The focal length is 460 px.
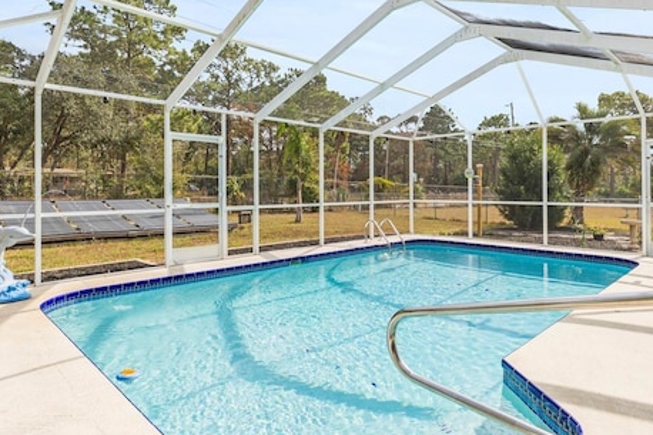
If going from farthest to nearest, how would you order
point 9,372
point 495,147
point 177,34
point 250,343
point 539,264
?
point 495,147
point 539,264
point 177,34
point 250,343
point 9,372

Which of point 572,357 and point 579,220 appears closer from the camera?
point 572,357

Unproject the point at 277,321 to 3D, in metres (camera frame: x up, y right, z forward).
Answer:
(-1.24, -0.59, 5.63)

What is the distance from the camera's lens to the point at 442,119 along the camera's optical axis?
37.4 feet

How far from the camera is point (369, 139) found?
11.0 m

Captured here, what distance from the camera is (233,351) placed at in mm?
4666

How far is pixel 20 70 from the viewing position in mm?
6344

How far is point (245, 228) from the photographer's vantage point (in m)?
9.27

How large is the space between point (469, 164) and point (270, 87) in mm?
5317

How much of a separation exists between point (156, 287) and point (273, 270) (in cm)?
214

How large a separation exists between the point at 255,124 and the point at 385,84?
261 cm

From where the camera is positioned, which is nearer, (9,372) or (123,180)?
(9,372)

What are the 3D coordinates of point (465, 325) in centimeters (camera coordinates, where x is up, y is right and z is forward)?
(-125, 162, 536)

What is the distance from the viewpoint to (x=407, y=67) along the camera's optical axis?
26.5 ft

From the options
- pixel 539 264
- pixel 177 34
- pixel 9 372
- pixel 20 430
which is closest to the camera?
pixel 20 430

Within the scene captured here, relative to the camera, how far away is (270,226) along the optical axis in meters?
9.85

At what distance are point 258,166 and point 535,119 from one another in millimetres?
6072

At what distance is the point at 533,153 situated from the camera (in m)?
12.4

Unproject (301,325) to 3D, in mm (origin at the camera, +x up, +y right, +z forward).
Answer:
(-1260, -286, 5464)

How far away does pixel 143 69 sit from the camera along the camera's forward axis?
7443mm

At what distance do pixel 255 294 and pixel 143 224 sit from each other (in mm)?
2814

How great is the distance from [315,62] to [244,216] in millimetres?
3404

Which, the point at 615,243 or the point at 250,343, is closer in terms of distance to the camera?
the point at 250,343
